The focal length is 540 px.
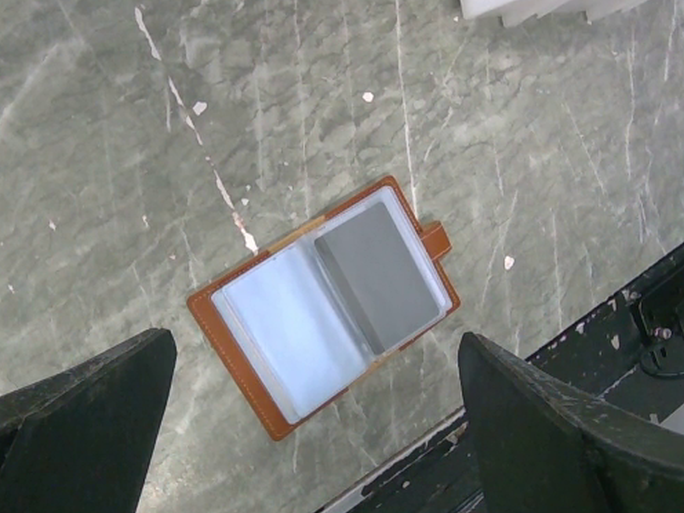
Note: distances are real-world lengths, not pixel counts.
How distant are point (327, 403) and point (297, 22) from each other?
0.794 ft

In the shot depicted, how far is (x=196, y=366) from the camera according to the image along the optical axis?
12.25 inches

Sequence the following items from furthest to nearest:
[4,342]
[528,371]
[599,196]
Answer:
[599,196] > [4,342] > [528,371]

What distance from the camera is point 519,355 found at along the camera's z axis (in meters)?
0.406

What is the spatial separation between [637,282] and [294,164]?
0.316 meters

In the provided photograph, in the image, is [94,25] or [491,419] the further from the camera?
[94,25]

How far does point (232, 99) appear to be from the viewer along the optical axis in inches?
12.88

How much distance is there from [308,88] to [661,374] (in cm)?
37.6

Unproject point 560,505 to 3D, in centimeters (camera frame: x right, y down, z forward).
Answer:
(3.7, 4.2, 8.9)

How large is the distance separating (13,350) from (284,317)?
0.476ft

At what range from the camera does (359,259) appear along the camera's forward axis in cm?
34.2

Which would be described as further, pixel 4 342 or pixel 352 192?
pixel 352 192

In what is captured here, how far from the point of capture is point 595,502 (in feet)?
0.256

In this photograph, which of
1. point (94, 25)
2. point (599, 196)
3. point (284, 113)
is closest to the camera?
point (94, 25)

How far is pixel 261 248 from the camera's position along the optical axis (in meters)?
0.330

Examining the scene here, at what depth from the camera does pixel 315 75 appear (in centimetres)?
35.0

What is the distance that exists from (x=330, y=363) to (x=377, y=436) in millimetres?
66

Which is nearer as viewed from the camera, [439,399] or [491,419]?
[491,419]

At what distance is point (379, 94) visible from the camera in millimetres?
368

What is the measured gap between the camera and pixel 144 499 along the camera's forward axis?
0.295 metres

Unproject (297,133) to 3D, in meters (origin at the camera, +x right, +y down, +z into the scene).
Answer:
(-0.028, -0.077, 0.343)

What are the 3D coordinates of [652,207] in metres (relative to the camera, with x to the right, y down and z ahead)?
(0.272, -0.043, 0.473)

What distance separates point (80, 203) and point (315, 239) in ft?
0.437
